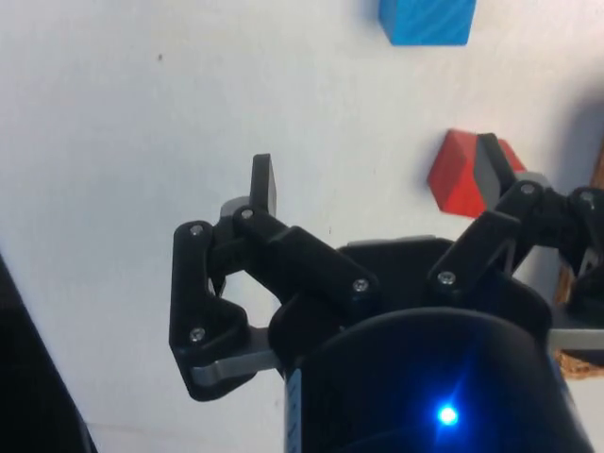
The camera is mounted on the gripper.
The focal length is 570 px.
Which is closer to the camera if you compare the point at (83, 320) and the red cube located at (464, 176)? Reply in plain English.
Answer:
Going with the red cube located at (464, 176).
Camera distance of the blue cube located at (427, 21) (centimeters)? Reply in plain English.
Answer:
Approximately 35.1 centimetres.
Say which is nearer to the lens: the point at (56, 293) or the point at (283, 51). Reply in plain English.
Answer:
The closer one is the point at (283, 51).
